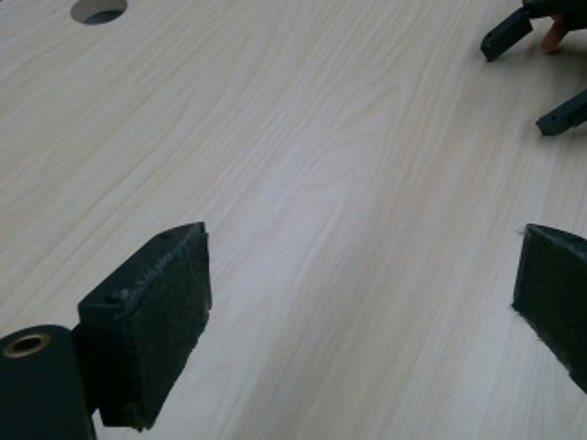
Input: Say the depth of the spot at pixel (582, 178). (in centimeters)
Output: Roughly 26.3 cm
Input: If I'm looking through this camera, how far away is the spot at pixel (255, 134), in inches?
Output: Roughly 11.6 in
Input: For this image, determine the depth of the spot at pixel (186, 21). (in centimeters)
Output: Roughly 36.6 cm
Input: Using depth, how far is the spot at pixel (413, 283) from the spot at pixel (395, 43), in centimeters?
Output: Roughly 22.1 cm
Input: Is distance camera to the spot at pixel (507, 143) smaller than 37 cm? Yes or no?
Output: Yes
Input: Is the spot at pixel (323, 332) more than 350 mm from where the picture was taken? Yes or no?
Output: No
